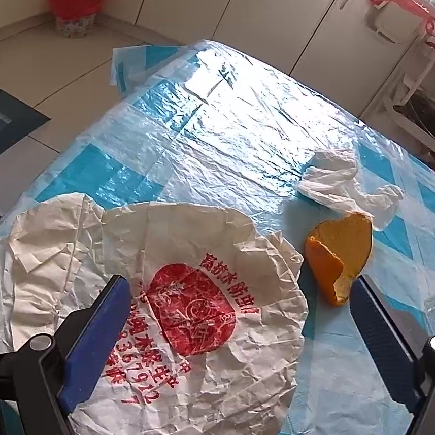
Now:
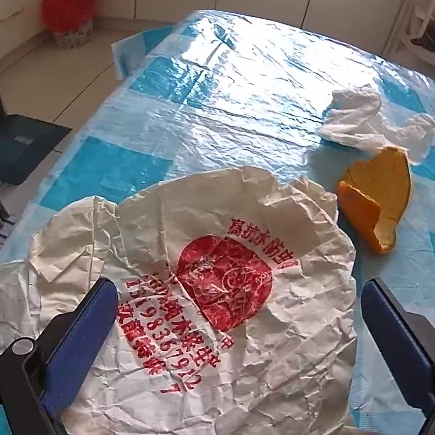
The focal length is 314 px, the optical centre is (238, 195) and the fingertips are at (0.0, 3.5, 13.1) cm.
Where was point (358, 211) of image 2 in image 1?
[322, 265]
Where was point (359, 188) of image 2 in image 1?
[325, 244]
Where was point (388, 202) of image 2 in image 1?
[349, 261]
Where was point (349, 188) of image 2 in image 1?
[318, 243]
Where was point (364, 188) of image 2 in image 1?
[329, 245]
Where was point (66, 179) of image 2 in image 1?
[64, 181]
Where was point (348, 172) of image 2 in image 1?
[317, 228]
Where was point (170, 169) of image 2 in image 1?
[161, 194]
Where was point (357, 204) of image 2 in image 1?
[322, 259]
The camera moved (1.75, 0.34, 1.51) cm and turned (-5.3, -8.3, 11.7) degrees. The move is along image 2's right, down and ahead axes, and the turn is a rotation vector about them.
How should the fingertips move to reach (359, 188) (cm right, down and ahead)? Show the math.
Match in image 1: (325, 244)
Lens distortion: too large to triangulate
Depth ≈ 17.2 cm
Right of the camera ≈ 6.9 cm
Down from the camera ≈ -0.4 cm
Offset = (right, down, depth) - fingertips = (6.9, -0.4, 17.2) - (0.0, 3.5, 13.1) = (6.9, -3.9, 4.1) cm
Would closing now pinch that exact spot? no
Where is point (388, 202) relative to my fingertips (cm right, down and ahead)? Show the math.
Match in image 1: (349, 261)
Lens distortion: too large to triangulate
Depth ≈ 16.4 cm
Right of the camera ≈ 8.5 cm
Down from the camera ≈ 0.4 cm
Offset = (right, down, depth) - fingertips = (8.5, 0.4, 16.4) - (0.0, 3.5, 13.1) = (8.5, -3.1, 3.3) cm
Would closing now pinch that exact spot? no
